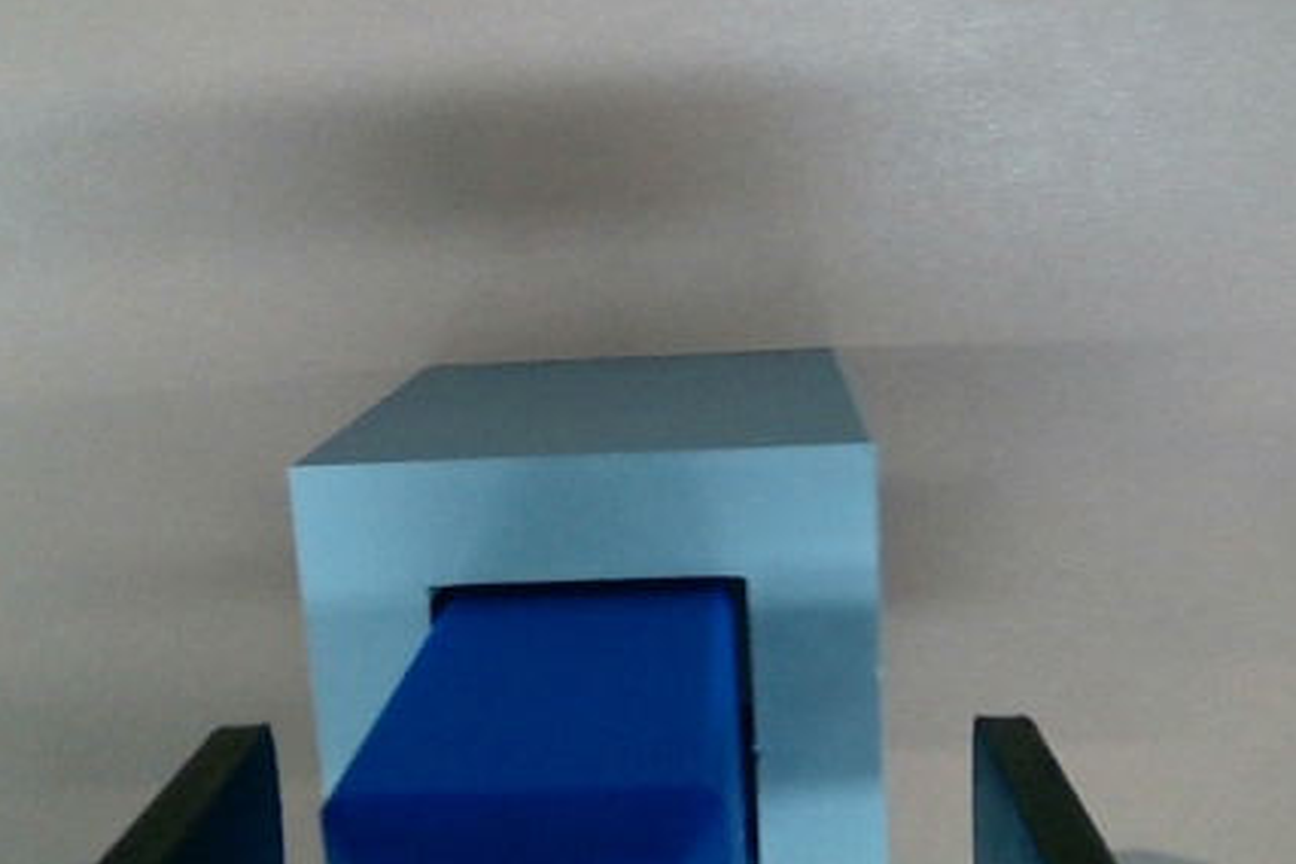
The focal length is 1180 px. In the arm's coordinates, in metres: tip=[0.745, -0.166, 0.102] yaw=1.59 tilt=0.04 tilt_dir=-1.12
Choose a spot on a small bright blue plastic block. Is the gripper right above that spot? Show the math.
Small bright blue plastic block: pixel (536, 807)
Where the gripper would land: (636, 711)
Offset right in the picture ≈ -0.008 m
Offset up in the picture ≈ 0.002 m
Picture right, in the arm's axes = (cos(yaw), sin(yaw)) = (cos(1.59), sin(1.59)) = (-0.019, 1.000)
Picture up, in the arm's axes = (-sin(yaw), cos(yaw)) = (-1.000, -0.019)
Move = offset right * picture right + offset up * picture up = -0.008 * (-0.019, 1.000) + 0.002 * (-1.000, -0.019) = (-0.002, -0.008) m
New position = tip + move = (0.745, -0.166) + (-0.002, -0.008) = (0.743, -0.174) m
Distance to move = sqrt((-0.002)^2 + (-0.008)^2) = 0.008 m
Lined up (within 0.02 m)? 0.008 < 0.02, so yes
